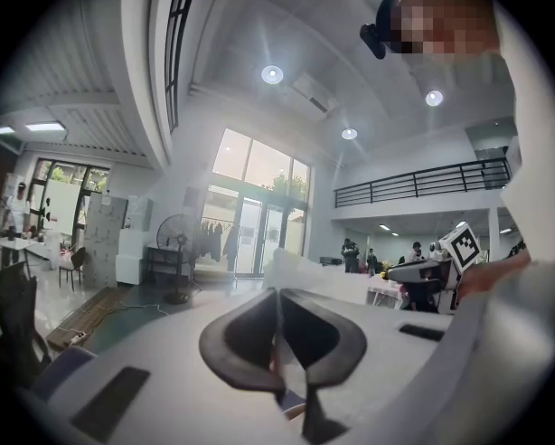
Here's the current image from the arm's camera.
the surface at <225, 128> depth (from camera) = 3.27 m
straight-line distance the surface at <356, 202> to the surface at <285, 222> = 2.90 m
depth at the surface at <356, 202> = 4.79 m
estimated depth of the surface at <222, 175> = 3.45 m
